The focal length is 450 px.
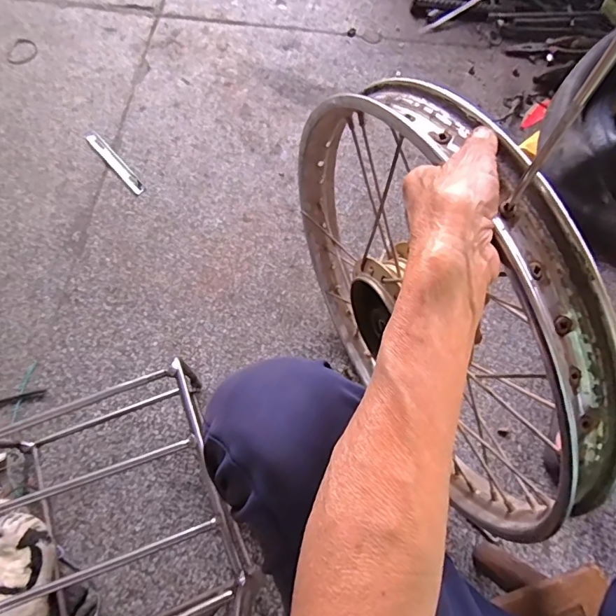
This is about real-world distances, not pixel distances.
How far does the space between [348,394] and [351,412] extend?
1.2cm

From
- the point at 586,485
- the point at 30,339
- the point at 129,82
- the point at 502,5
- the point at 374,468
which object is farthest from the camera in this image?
the point at 502,5

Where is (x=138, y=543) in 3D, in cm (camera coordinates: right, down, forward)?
(-22.9, 31.9, 60.4)

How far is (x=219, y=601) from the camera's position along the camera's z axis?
425mm

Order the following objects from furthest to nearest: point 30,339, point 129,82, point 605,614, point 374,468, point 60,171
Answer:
point 129,82 → point 60,171 → point 30,339 → point 605,614 → point 374,468

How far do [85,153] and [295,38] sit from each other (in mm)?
518

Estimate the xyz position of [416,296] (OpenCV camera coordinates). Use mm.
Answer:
(54, -6, 223)

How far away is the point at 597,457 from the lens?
1.041 ft

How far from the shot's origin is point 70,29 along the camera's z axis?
0.97 meters

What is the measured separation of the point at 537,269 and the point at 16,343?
746 millimetres

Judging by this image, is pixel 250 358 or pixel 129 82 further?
pixel 129 82

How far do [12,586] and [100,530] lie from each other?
0.14 m

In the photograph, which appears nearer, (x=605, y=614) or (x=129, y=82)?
(x=605, y=614)

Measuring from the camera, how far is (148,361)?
699 mm

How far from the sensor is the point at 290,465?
0.23 m

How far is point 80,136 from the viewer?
2.785ft

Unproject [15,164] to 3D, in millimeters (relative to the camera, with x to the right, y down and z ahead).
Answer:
(-545, -267, 828)

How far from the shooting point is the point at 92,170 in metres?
0.84

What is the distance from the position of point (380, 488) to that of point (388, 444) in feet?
0.07

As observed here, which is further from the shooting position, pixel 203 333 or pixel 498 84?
pixel 498 84

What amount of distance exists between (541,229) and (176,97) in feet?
2.76

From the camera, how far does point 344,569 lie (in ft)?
0.62

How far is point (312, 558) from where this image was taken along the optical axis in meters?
0.20
